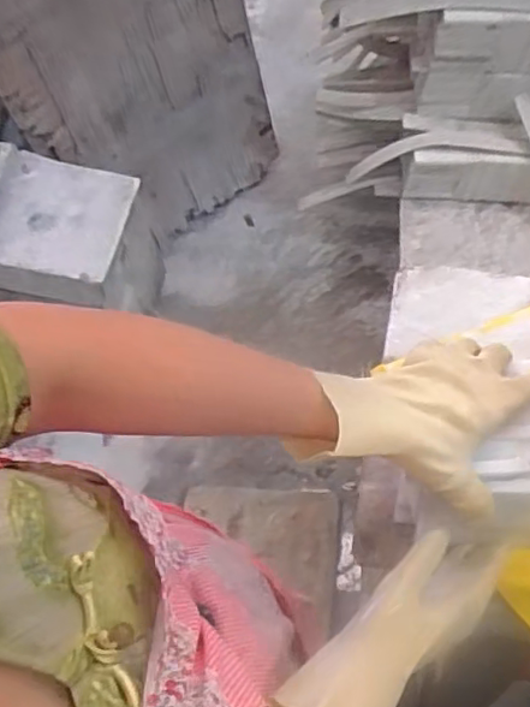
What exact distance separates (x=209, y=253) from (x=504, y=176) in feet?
2.475

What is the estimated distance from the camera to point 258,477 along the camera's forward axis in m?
1.486

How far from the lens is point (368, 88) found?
5.134 ft

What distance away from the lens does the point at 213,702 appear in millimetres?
292

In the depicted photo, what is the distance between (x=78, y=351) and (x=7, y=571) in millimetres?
135

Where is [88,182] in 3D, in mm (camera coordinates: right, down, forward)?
(-328, -317, 1472)

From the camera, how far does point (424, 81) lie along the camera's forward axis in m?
1.427

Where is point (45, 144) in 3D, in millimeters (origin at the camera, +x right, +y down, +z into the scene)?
(-426, -403, 1556)

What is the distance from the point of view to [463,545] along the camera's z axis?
0.516m

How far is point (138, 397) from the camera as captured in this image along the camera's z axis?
0.381 metres

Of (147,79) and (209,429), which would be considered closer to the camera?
(209,429)

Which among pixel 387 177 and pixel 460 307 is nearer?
pixel 460 307

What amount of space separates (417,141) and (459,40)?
0.606 ft

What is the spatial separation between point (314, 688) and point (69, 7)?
137.8 centimetres

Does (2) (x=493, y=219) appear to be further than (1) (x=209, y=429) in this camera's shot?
Yes

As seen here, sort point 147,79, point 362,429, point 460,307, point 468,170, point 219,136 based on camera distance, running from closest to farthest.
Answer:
1. point 362,429
2. point 460,307
3. point 468,170
4. point 147,79
5. point 219,136

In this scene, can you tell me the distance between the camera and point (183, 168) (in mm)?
1778

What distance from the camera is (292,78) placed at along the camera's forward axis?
2153 millimetres

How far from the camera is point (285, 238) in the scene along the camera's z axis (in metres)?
1.823

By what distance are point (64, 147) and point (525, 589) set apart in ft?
4.418

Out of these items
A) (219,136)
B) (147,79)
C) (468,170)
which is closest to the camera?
(468,170)

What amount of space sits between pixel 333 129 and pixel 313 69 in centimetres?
63.1

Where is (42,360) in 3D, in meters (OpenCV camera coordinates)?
(-0.104, 0.005, 0.356)
